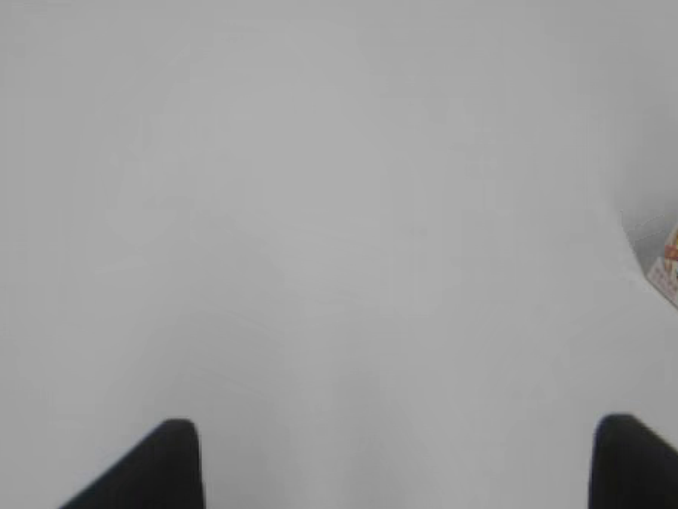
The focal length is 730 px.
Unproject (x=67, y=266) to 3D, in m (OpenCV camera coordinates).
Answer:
(-0.167, 0.007, 0.462)

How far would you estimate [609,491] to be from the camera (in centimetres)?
10.8

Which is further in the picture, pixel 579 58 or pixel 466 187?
pixel 579 58

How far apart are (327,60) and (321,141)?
0.332 ft

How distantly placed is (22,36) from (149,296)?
12.47 inches

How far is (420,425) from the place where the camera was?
0.38 meters

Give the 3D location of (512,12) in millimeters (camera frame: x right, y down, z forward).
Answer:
(152, -212, 635)

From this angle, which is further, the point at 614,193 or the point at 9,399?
the point at 614,193

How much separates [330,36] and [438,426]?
1.214 ft

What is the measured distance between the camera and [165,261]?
1.511 ft

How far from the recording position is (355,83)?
575 millimetres

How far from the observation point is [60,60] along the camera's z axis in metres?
0.61

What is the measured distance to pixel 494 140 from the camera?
526 millimetres

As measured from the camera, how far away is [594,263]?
0.45m

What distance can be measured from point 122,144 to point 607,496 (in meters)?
0.48

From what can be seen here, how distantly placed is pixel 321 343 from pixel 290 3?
367 millimetres

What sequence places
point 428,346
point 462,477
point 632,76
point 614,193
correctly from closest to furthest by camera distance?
point 462,477, point 428,346, point 614,193, point 632,76

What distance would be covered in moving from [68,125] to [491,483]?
39.5cm

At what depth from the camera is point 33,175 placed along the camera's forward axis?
51.7 cm

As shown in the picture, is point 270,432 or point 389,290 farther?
point 389,290

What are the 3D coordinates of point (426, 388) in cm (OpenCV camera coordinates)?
(4.8, 7.2, 39.3)

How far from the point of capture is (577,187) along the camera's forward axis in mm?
489

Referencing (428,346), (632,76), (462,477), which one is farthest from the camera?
(632,76)
